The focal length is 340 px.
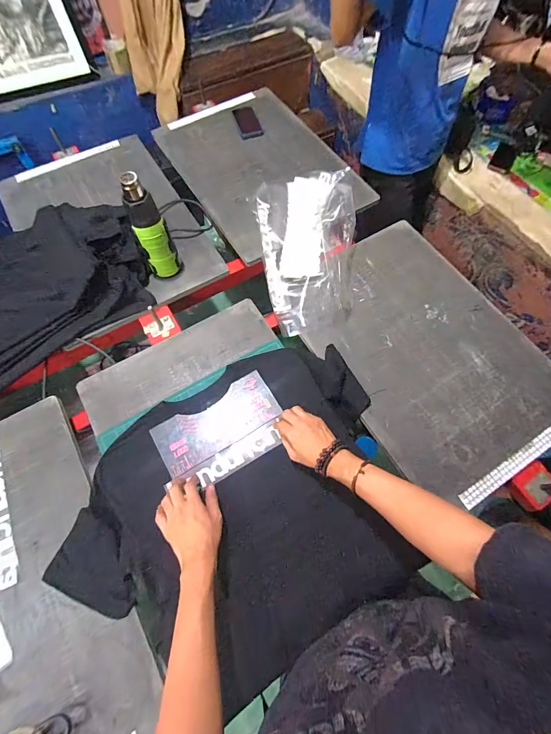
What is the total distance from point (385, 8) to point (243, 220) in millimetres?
616

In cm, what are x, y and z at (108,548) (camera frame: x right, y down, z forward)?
(-30.8, 33.5, 62.7)

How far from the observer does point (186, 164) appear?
104.9 cm

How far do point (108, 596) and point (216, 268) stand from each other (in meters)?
0.744

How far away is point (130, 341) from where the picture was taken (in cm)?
164.6

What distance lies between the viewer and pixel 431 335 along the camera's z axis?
2.671ft

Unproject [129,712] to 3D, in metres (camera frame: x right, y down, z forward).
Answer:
(-0.229, 0.543, 0.534)

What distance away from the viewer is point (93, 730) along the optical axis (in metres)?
0.524

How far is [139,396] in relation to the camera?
2.476 ft

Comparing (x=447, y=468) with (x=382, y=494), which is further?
(x=447, y=468)

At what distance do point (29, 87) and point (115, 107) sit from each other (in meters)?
0.328

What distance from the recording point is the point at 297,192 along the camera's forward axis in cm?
96.5

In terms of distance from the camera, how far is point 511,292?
50.87 inches

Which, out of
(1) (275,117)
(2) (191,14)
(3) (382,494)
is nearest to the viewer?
(3) (382,494)

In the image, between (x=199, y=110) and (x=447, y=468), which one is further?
(x=199, y=110)

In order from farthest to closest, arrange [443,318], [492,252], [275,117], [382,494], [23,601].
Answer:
[492,252], [275,117], [443,318], [23,601], [382,494]

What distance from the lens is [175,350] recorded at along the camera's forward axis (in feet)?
2.625

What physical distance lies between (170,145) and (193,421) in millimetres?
917

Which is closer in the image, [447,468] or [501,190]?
[447,468]

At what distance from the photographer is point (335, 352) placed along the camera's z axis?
2.601 feet

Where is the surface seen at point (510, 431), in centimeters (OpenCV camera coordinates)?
(49.6, 13.5, 71.8)

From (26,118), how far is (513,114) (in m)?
1.928

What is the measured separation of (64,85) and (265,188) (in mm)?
1216
